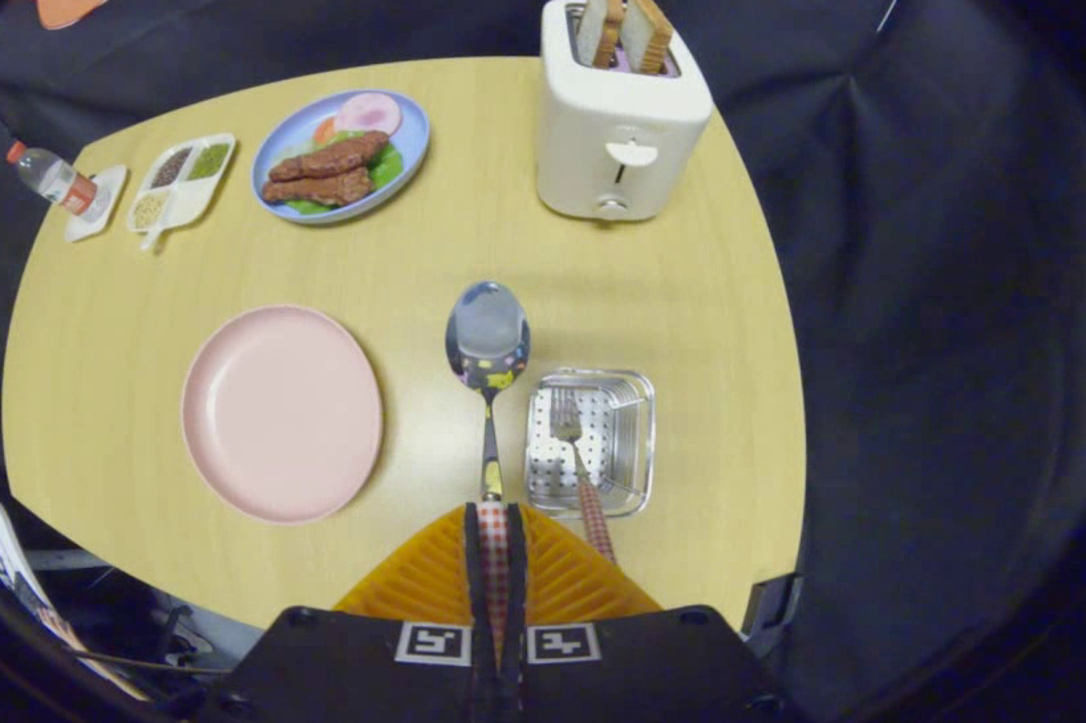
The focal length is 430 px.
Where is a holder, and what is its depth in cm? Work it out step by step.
Location: (629, 423)
Edge pixels: (527, 441), (654, 445)
Span in the image = √((654 - 527)² + (445 - 441)²) = 127 px
Physical span ≈ 9.9 cm
Depth = focal length · physical span / span in the image = 430 · 9.9 / 127 = 33.5 cm
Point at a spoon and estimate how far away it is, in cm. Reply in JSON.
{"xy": [487, 350], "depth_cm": 17.5}
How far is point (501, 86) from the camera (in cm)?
46.6
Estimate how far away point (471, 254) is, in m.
0.394
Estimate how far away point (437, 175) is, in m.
0.421
